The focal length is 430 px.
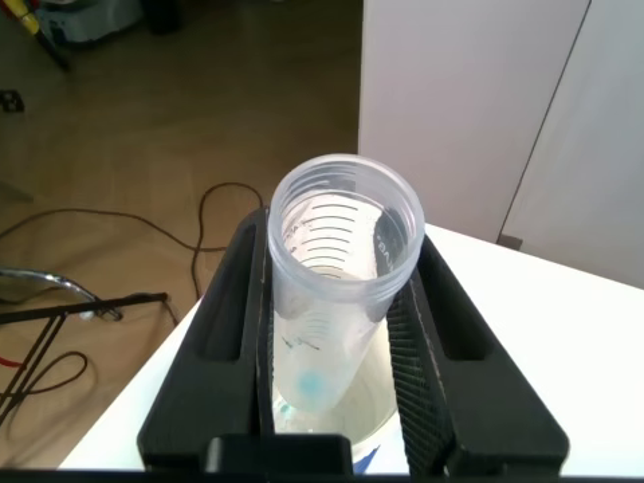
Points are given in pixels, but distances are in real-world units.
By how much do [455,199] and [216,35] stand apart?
78.42 inches

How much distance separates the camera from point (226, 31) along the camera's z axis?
2.499 meters

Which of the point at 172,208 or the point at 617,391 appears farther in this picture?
the point at 172,208

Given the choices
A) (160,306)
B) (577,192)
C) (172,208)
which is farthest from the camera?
(172,208)

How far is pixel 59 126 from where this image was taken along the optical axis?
1874 millimetres

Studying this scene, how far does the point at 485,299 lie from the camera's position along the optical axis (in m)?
0.268

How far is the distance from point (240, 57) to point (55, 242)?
1.394 metres

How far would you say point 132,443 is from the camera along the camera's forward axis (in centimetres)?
21.2

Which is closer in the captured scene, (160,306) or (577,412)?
(577,412)

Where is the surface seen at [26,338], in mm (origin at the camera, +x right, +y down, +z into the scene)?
(-811, 267, 1114)

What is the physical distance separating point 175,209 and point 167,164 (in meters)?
0.281

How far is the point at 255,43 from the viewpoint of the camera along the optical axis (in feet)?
7.764

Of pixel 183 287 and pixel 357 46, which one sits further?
pixel 357 46

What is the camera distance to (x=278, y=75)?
2099mm

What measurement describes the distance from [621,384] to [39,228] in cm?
166.5

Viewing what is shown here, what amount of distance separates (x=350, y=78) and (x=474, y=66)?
1276 mm

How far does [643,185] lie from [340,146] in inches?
39.04

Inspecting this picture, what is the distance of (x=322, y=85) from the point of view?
2022 mm

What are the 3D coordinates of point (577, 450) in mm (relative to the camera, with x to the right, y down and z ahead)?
(118, 97, 212)

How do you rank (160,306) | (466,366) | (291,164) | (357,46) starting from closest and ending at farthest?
(466,366) → (160,306) → (291,164) → (357,46)

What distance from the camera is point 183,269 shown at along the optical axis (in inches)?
50.64

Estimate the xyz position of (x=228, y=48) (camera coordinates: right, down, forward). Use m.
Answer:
(-0.515, -1.057, 2.334)

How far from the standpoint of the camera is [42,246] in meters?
1.380
